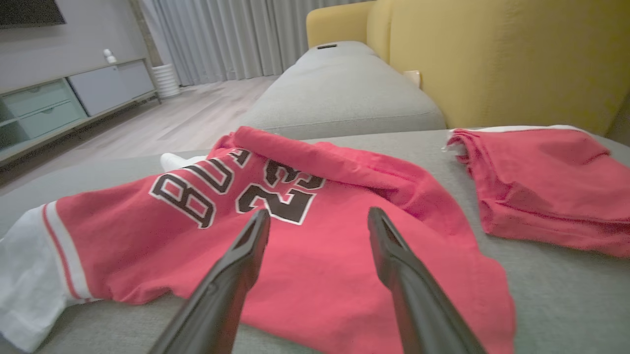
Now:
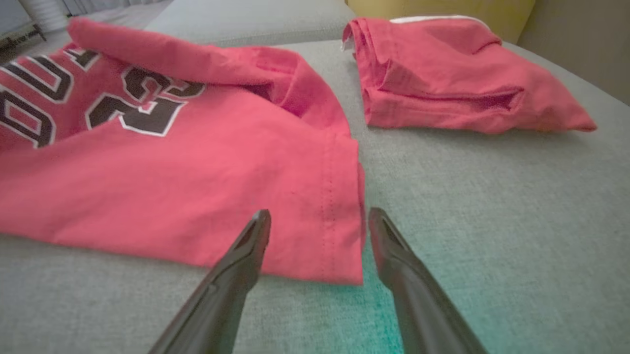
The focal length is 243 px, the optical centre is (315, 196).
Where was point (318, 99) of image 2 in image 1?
[442, 209]
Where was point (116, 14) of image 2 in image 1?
[215, 86]
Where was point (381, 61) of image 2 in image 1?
[503, 180]
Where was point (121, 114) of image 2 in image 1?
[264, 201]
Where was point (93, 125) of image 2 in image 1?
[241, 208]
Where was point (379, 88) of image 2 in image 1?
[500, 202]
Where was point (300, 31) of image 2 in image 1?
[383, 116]
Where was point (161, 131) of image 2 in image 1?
[298, 220]
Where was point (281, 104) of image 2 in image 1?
[404, 207]
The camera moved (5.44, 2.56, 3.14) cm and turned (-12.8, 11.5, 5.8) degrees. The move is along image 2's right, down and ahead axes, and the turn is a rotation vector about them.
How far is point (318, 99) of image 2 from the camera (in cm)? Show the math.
Match in image 1: (442, 209)
Lens distortion: small
Corrected for the turn = (442, 209) rotated by (12.8, -11.5, -5.8) degrees = (385, 145)
Disparity in x = 385 - 318 = 67 px
Pixels from centre = 385 - 315 = 70 px
Depth = (focal length × move right - pixels from centre × move ahead) / disparity = (243 × 5.44 - 70 × 3.14) / 67 = (1321.92 - 219.8) / 67 = 1102.12 / 67 = 16.4 cm
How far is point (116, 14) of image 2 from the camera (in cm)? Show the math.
Match in image 1: (215, 86)
Lens distortion: too large to triangulate
Depth by eye ≈ 249.8 cm
